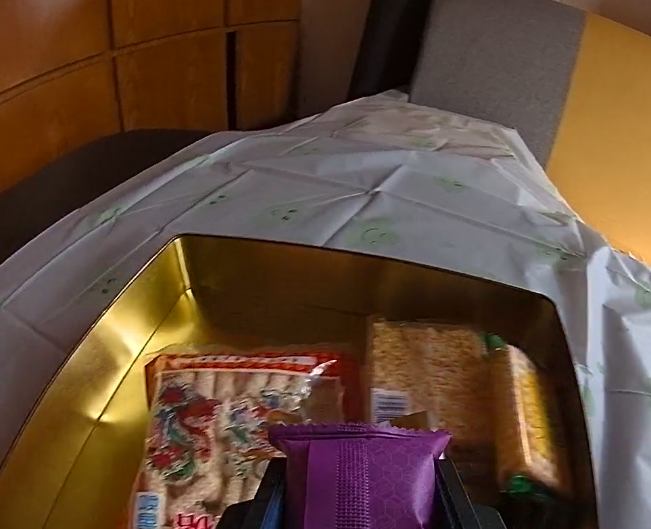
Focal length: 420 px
What's the camera's distance to the spot at pixel 488,513? Give it in mm. A rough figure will do.
roughly 77 mm
am i right that the spot at pixel 627,384 is further from camera than the spot at pixel 170,170
no
For the spot at pixel 355,109 and the spot at pixel 359,40, which is farther from the camera?
the spot at pixel 359,40
Estimate the distance from the camera to the spot at pixel 437,27. Give it in mm. A rough figure will do.
roughly 914 mm
